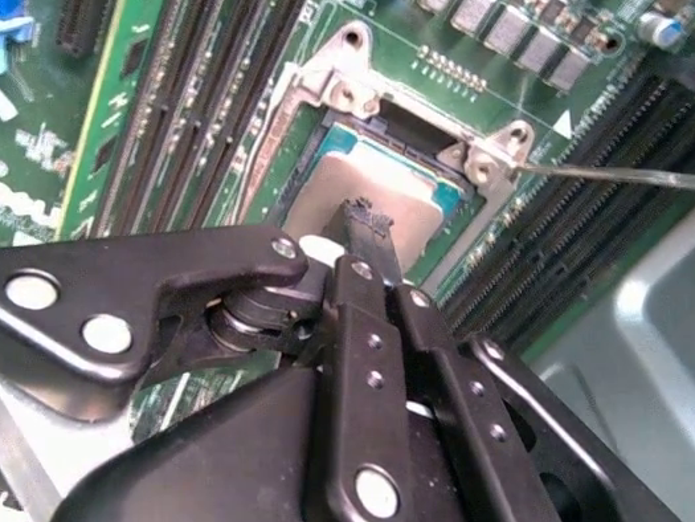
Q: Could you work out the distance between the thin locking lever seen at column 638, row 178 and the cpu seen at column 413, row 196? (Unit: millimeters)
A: around 61 millimeters
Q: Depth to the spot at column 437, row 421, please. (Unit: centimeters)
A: around 9.4 centimeters
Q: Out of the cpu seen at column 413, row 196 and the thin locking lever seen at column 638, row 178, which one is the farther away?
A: the cpu
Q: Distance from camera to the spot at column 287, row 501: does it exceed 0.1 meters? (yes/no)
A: no
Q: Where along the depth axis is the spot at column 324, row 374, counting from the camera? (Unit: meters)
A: around 0.084 meters
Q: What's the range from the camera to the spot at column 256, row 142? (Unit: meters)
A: around 0.158 meters
